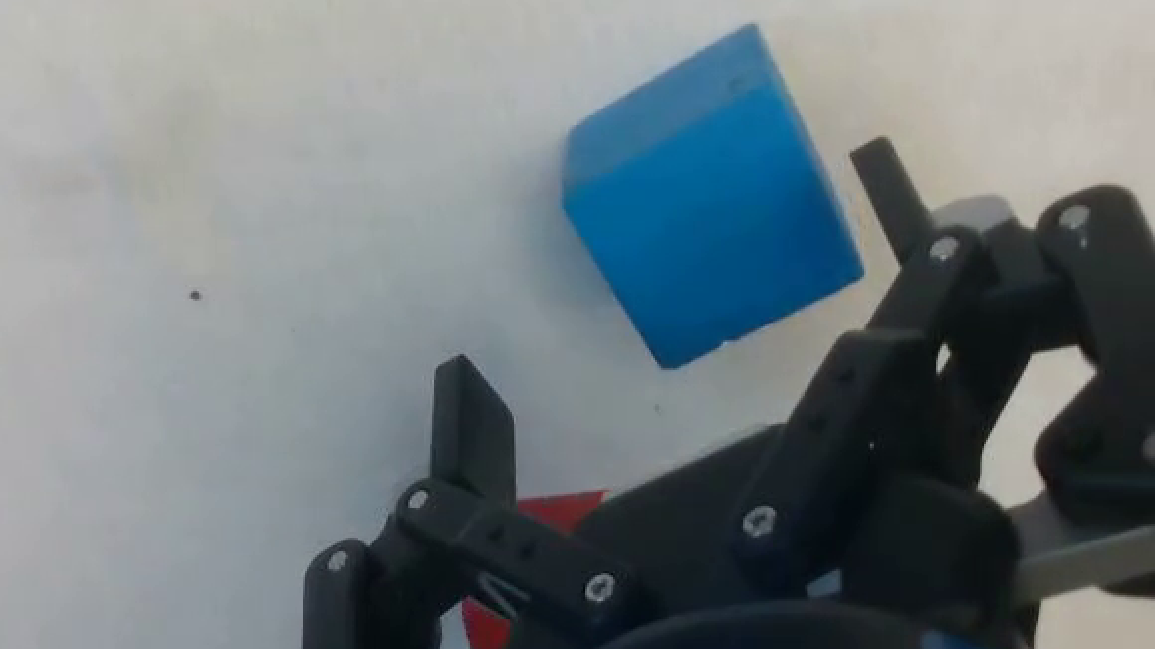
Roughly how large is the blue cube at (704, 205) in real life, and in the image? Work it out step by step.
Real size ~ 6.4 cm
Opposite edges: (644, 86), (764, 324)
Apparent size = sqrt((764 - 644)**2 + (324 - 86)**2) = 267 px
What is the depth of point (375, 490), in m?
0.363
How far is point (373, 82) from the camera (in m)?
0.299
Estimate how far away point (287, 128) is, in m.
0.307
